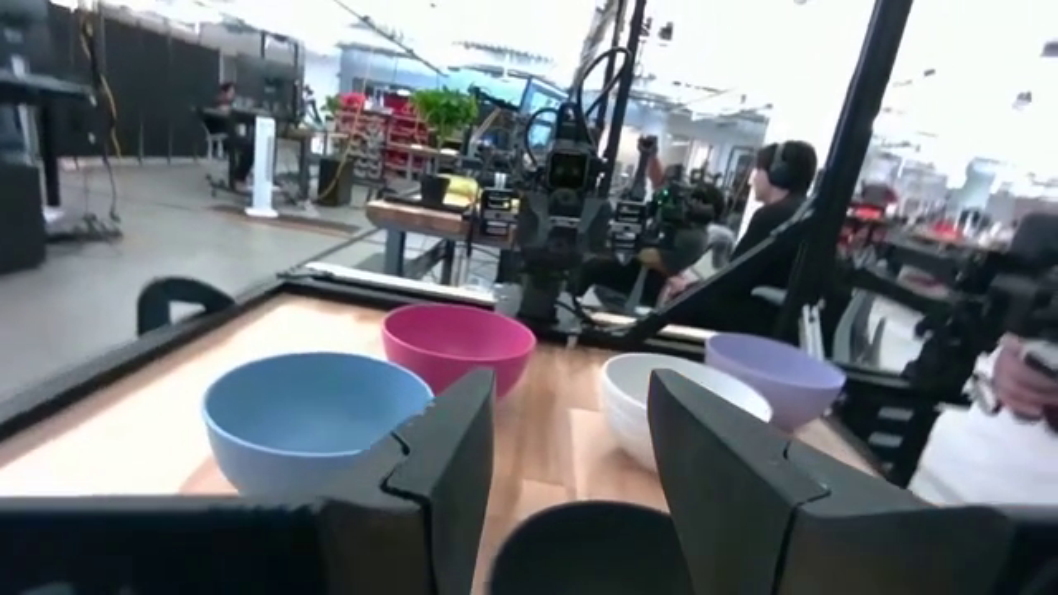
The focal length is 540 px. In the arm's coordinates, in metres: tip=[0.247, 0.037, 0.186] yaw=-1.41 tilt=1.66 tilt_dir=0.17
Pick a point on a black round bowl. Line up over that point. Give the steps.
Black round bowl: at (589, 546)
Spot straight below the gripper: below the picture
Error right in the picture ≈ 0.047 m
Error up in the picture ≈ 0.146 m
Picture right, in the arm's axes = (cos(yaw), sin(yaw)) = (cos(-1.41), sin(-1.41)) = (0.160, -0.987)
Picture up, in the arm's axes = (-sin(yaw), cos(yaw)) = (0.987, 0.160)
Move = error right × picture right + error up × picture up = 0.047 × (0.160, -0.987) + 0.146 × (0.987, 0.160) = (0.152, -0.023) m
New position = tip + move = (0.247, 0.037) + (0.152, -0.023) = (0.399, 0.014) m
Length of the move = √(0.152² + (-0.023)²) = 0.154 m
Lined up before the move (within 0.02 m)? 0.154 ≥ 0.02, so no
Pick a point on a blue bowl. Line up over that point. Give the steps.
Blue bowl: at (303, 407)
Spot straight below the gripper: below the picture
Error right in the picture ≈ -0.161 m
Error up in the picture ≈ 0.275 m
Picture right, in the arm's axes = (cos(yaw), sin(yaw)) = (cos(-1.41), sin(-1.41)) = (0.160, -0.987)
Picture up, in the arm's axes = (-sin(yaw), cos(yaw)) = (0.987, 0.160)
Move = error right × picture right + error up × picture up = -0.161 × (0.160, -0.987) + 0.275 × (0.987, 0.160) = (0.246, 0.203) m
New position = tip + move = (0.247, 0.037) + (0.246, 0.203) = (0.493, 0.240) m
Length of the move = √(0.246² + 0.203²) = 0.319 m
Lined up before the move (within 0.02 m)? 0.319 ≥ 0.02, so no
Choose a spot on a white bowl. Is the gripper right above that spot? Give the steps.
White bowl: at (625, 369)
Spot straight below the gripper: below the picture
Error right in the picture ≈ 0.107 m
Error up in the picture ≈ 0.398 m
Picture right, in the arm's axes = (cos(yaw), sin(yaw)) = (cos(-1.41), sin(-1.41)) = (0.160, -0.987)
Picture up, in the arm's axes = (-sin(yaw), cos(yaw)) = (0.987, 0.160)
Move = error right × picture right + error up × picture up = 0.107 × (0.160, -0.987) + 0.398 × (0.987, 0.160) = (0.410, -0.042) m
New position = tip + move = (0.247, 0.037) + (0.410, -0.042) = (0.657, -0.005) m
Length of the move = √(0.410² + (-0.042)²) = 0.412 m
Lined up (within 0.02 m)? 0.412 ≥ 0.02, so no
